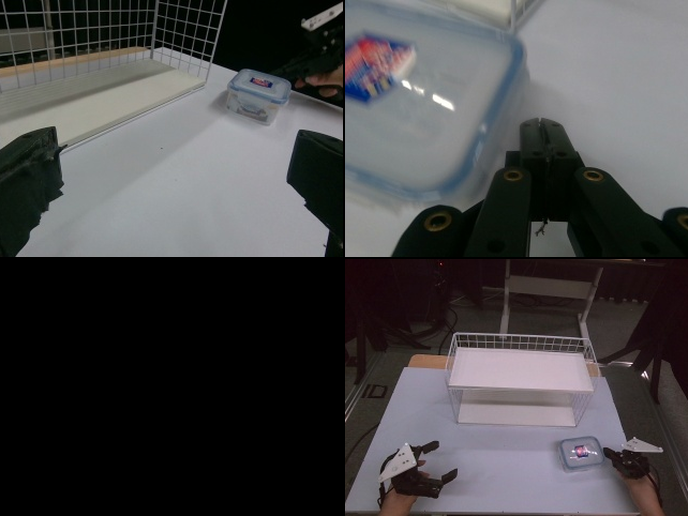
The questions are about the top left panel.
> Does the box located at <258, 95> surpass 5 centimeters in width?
yes
